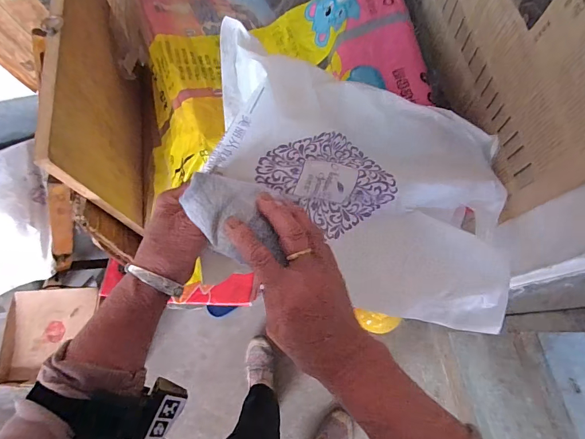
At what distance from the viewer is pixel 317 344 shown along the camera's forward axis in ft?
0.964

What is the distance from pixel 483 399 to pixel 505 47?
88.4 cm

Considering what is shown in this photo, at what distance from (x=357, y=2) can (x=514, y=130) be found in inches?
11.18

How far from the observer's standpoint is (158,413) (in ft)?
1.039

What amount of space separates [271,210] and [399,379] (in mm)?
171

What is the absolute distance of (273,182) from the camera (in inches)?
14.69

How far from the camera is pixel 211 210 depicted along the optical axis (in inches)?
12.34

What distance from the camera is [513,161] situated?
40.3 cm

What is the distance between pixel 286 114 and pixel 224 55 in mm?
79

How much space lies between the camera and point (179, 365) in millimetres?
1137

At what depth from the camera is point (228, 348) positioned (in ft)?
3.886

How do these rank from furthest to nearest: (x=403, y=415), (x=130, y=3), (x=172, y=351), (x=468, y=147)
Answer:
(x=172, y=351), (x=130, y=3), (x=468, y=147), (x=403, y=415)

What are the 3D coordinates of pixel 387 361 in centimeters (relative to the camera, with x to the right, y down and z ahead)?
(7.7, 11.5, 30.1)

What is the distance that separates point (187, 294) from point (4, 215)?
42.2cm

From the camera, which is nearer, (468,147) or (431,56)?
(468,147)

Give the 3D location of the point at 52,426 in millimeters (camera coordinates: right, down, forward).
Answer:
(-166, 143, 264)

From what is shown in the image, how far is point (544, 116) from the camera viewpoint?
339 mm

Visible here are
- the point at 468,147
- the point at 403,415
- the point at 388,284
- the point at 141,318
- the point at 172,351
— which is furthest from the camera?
the point at 172,351

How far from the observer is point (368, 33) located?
1.638 ft

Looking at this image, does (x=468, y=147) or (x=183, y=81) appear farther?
(x=183, y=81)

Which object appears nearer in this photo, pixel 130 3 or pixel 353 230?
pixel 353 230

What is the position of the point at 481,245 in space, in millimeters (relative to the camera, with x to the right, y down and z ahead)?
(201, 27, 385)

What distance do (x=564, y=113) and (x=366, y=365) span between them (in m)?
0.276
